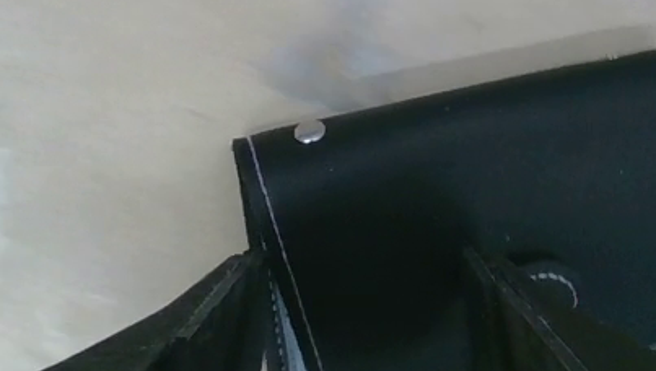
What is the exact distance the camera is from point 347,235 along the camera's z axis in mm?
149

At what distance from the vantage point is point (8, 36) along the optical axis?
0.493 feet

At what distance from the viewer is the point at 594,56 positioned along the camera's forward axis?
16.6cm

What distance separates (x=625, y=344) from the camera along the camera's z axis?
0.305 feet

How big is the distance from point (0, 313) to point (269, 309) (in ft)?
0.21

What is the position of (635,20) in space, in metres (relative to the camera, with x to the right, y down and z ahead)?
(0.075, -0.040, 0.165)

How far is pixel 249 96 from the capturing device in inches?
6.29

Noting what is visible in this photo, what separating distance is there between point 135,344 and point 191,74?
0.244 ft

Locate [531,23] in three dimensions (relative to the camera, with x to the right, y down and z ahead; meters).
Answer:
(0.048, -0.038, 0.162)

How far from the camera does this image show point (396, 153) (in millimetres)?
148

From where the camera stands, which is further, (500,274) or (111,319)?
(111,319)

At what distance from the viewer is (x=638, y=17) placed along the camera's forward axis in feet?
0.54

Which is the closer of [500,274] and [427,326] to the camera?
[500,274]

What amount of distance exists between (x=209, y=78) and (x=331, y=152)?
3.4 cm

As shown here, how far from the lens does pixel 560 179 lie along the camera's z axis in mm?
154

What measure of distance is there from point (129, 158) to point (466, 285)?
7.9 cm

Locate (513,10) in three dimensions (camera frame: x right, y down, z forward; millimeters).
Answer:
(44, -41, 161)

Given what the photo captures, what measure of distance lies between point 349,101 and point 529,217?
4.8 cm

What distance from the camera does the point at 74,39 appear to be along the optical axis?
0.15 meters

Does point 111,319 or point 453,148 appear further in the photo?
point 111,319

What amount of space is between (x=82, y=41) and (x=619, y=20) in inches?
4.89
